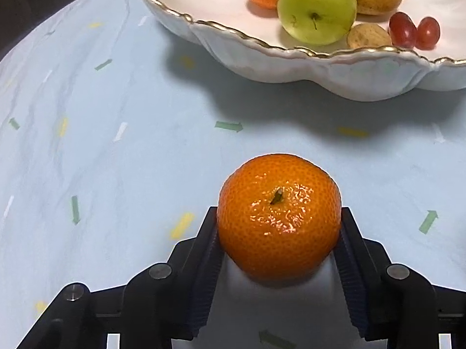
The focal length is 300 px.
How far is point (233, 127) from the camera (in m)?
0.164
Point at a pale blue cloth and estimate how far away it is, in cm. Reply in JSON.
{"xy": [103, 109], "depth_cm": 17.3}
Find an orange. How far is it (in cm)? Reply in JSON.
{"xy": [280, 207], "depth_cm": 9.5}
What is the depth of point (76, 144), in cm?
15.8
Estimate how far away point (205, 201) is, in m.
0.140
